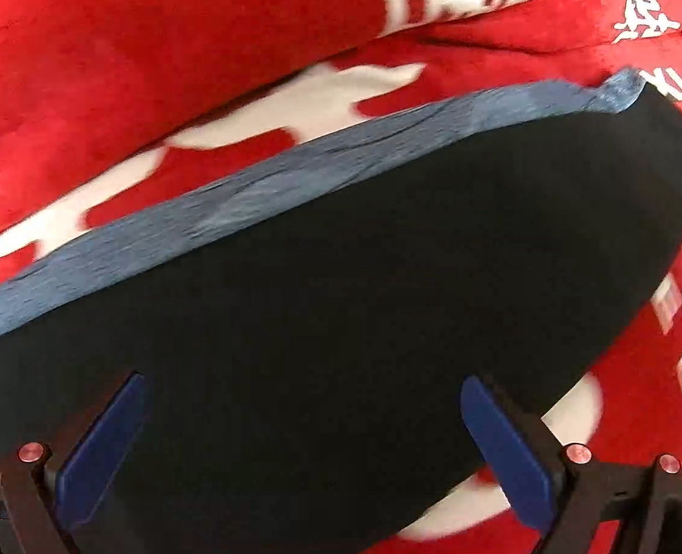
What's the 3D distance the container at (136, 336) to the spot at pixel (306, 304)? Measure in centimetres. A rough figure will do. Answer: not found
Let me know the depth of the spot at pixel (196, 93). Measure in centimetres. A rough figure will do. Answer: 20 centimeters
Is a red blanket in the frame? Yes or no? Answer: yes
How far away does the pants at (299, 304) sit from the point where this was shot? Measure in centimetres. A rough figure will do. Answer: 19 centimeters
